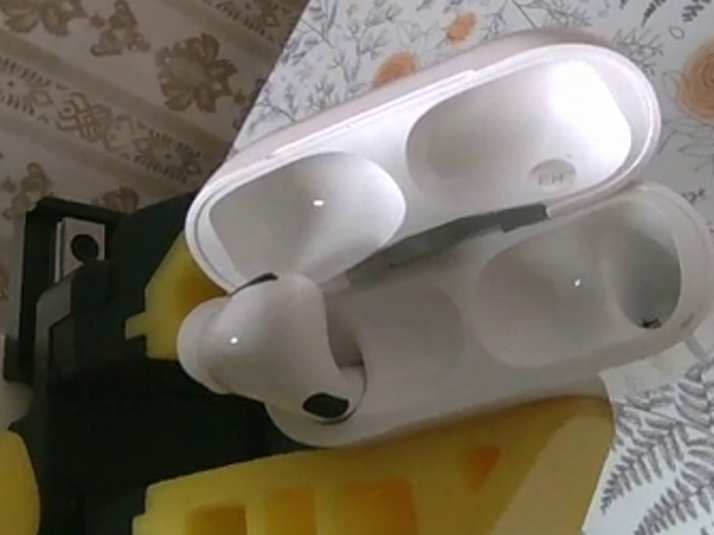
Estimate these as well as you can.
[request] Seen from the reverse side of a transparent slide of this photo, which side of the earbud seen at (261,352) is the lid seen at (420,150) on: left or right?
Options: left | right
[reply] left
[request] If the lid seen at (420,150) were shoved sideways into the earbud seen at (261,352), which side of the lid seen at (420,150) would take the hit, left or right, as the camera sees it?
Options: left | right
[reply] left
